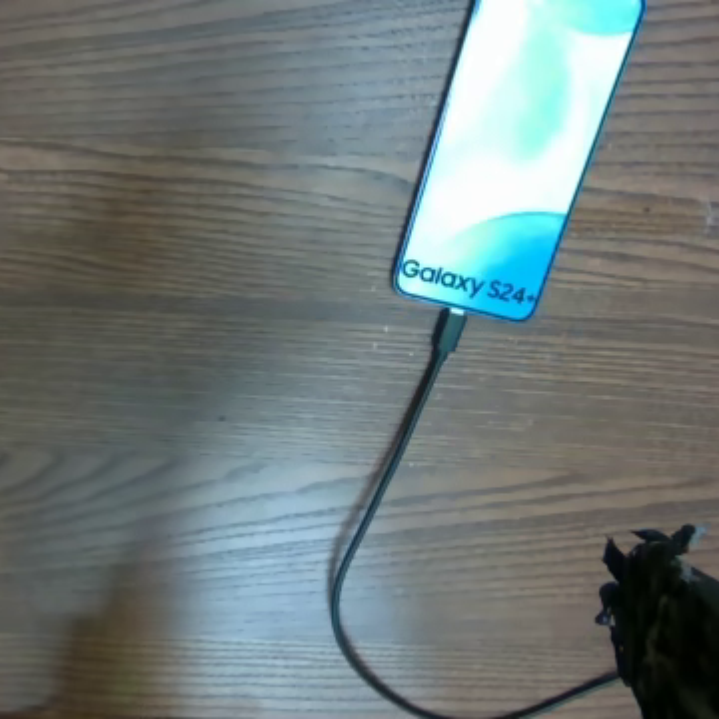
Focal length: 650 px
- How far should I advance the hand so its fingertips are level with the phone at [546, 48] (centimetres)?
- 25.6 centimetres
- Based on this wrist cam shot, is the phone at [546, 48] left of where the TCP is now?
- no
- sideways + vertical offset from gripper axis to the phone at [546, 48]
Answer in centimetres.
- 12.8 centimetres to the right and 7.1 centimetres up
